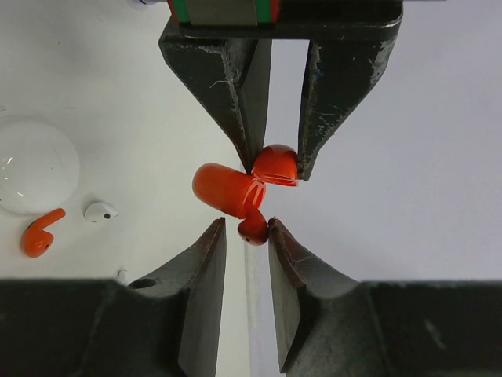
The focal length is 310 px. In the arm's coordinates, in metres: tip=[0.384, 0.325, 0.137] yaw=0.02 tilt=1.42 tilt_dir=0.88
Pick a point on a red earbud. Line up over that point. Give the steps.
Red earbud: at (35, 243)
Spot straight below the gripper: (47, 216)
Offset right in the image ≈ -0.011 m
Offset up in the image ≈ -0.013 m
Image right, in the arm's axes = (cos(yaw), sin(yaw)) = (cos(0.02), sin(0.02)) = (1.000, 0.020)
Image up, in the arm's axes = (-sin(yaw), cos(yaw)) = (-0.020, 1.000)
Move = offset right × image right + offset up × image up = -0.011 × (1.000, 0.020) + (-0.013) × (-0.020, 1.000) = (-0.011, -0.013) m
Target = tip + move = (0.384, 0.325) + (-0.011, -0.013) = (0.373, 0.312) m
Distance to move = √((-0.011)² + (-0.013)²) = 0.017 m
Lined up to begin with (within 0.02 m)? 0.017 < 0.02, so yes
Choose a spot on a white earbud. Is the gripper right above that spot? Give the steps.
White earbud: at (98, 212)
Spot straight below the gripper: (47, 216)
Offset right in the image ≈ 0.034 m
Offset up in the image ≈ -0.002 m
Image right, in the arm's axes = (cos(yaw), sin(yaw)) = (cos(0.02), sin(0.02)) = (1.000, 0.020)
Image up, in the arm's axes = (-sin(yaw), cos(yaw)) = (-0.020, 1.000)
Move = offset right × image right + offset up × image up = 0.034 × (1.000, 0.020) + (-0.002) × (-0.020, 1.000) = (0.034, -0.001) m
Target = tip + move = (0.384, 0.325) + (0.034, -0.001) = (0.418, 0.324) m
Distance to move = √(0.034² + (-0.001)²) = 0.034 m
Lined up (within 0.02 m)? 0.034 ≥ 0.02, so no
